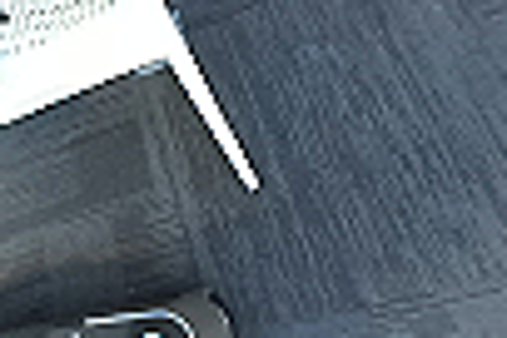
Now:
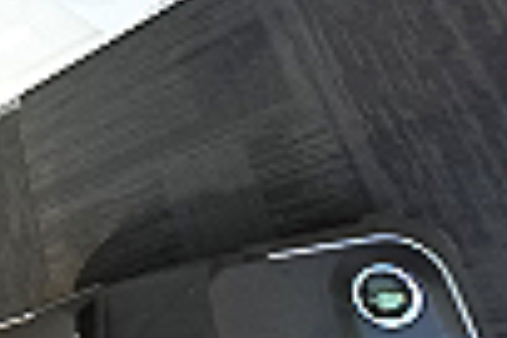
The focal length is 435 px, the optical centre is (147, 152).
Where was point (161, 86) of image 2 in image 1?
[54, 165]
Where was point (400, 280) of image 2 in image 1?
out of view
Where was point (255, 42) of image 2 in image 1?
[131, 138]
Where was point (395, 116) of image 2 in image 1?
[223, 213]
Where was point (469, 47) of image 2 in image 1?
[278, 165]
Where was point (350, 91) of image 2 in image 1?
[194, 189]
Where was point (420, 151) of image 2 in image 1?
[237, 242]
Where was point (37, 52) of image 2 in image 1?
out of view
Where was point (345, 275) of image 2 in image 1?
out of view
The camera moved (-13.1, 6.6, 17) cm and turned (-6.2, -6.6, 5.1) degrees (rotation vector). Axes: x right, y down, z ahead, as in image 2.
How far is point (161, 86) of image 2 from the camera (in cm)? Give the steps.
In image 1: (54, 165)
Lens distortion: small
Without the rotation = (54, 165) rotated by (6.2, 6.6, -5.1) degrees = (105, 124)
Parallax in x = 105 - 161 = -56 px
Pixels from centre = 105 - 147 = -42 px
Depth = (focal length * move right - pixels from centre * move ahead) / parallax = (435 * (-13.1) - (-42) * 17) / (-56) = (-5698.5 - (-714)) / (-56) = -4984.5 / (-56) = 89.0 cm
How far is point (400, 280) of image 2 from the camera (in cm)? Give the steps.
In image 1: out of view, so can't triangulate
Estimated depth ~ 39.4 cm
